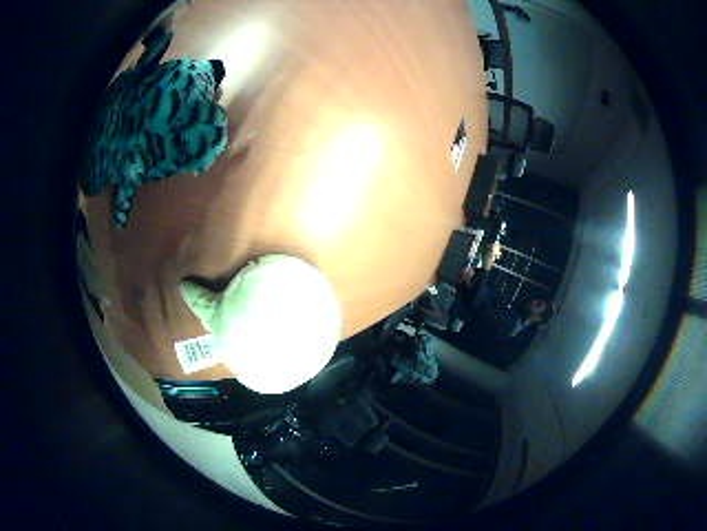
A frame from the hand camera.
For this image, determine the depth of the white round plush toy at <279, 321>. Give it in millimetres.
It's 93 millimetres away.
